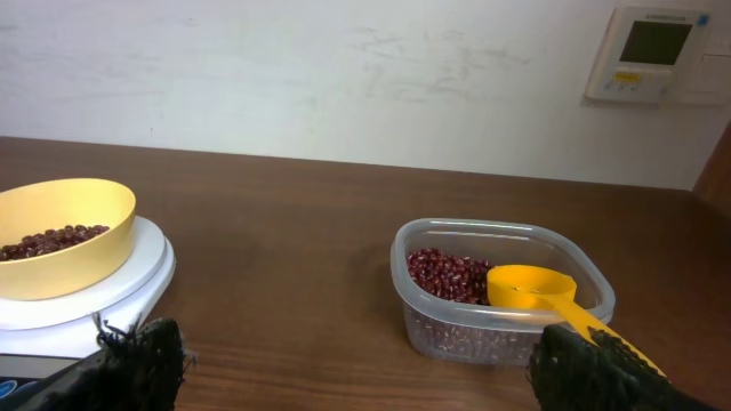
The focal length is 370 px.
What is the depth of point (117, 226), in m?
0.281
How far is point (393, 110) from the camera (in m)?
0.587
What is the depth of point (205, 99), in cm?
58.5
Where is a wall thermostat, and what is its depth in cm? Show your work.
Pixel: (651, 51)
Opposite edges: (599, 52), (699, 57)
Size in the image = √((699 - 599)² + (57 - 52)²) = 100 px
Actual size ≈ 14.2 cm
Distance = focal length × actual size / size in the image = 370 × 14.2 / 100 = 52.5 cm
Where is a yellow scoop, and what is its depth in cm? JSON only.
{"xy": [516, 289], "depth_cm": 27.5}
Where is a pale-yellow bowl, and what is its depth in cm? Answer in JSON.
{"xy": [89, 201], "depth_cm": 33.4}
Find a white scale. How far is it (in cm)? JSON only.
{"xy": [49, 331], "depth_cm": 26.3}
